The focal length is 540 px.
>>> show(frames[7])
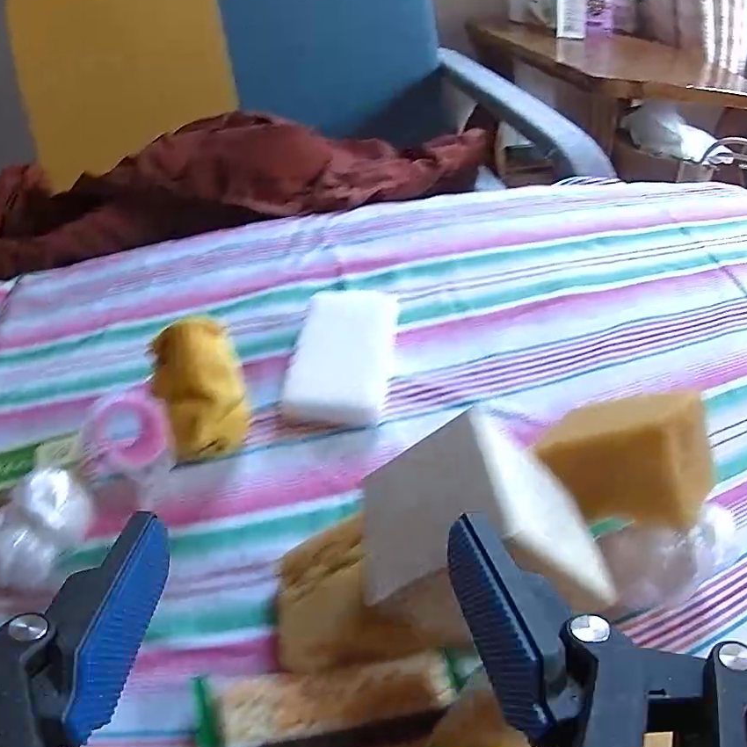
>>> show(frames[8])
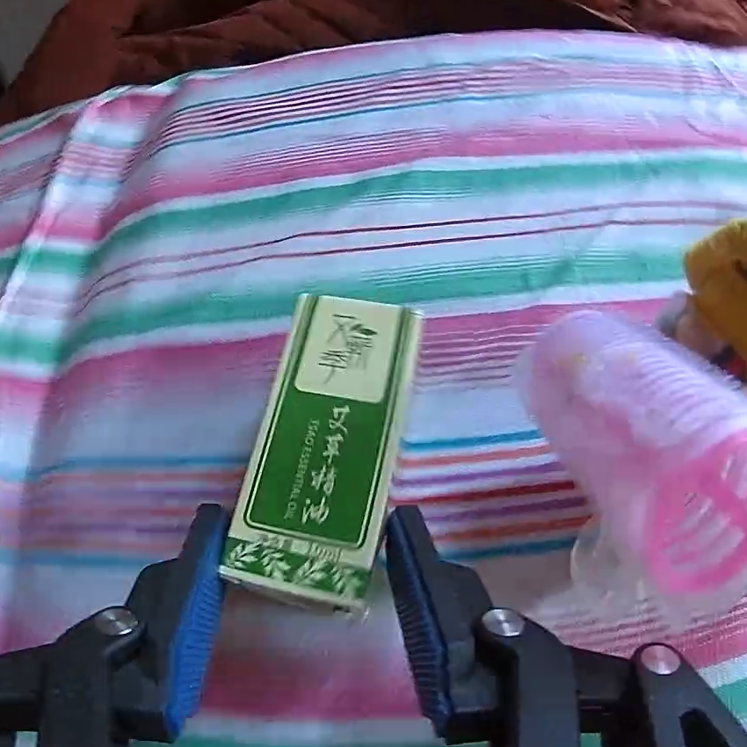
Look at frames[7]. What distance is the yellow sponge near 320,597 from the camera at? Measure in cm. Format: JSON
{"answer_cm": 20.3}
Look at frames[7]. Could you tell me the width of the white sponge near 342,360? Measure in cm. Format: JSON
{"answer_cm": 6.2}
